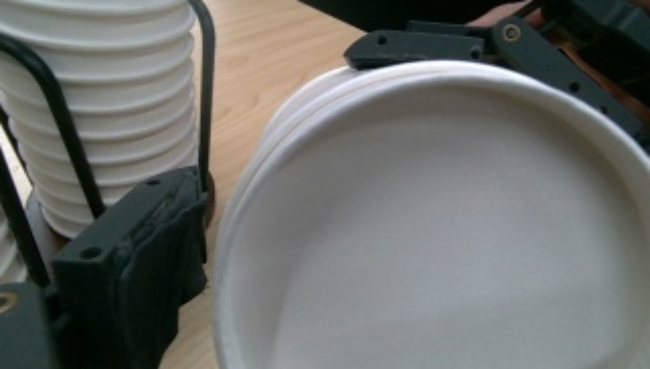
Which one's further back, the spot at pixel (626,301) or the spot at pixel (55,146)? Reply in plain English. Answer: The spot at pixel (55,146), it's more distant.
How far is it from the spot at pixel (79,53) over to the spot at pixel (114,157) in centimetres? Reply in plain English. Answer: About 5.2cm, straight-line.
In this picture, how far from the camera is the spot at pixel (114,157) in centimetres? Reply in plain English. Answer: It's 20.9cm away.
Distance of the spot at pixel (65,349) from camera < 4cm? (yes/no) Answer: No
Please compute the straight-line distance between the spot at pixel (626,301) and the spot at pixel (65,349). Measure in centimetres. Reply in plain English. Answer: My estimate is 9.0cm.
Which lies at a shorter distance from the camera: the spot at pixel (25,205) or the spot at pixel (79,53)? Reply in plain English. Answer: The spot at pixel (79,53) is the nearer one.
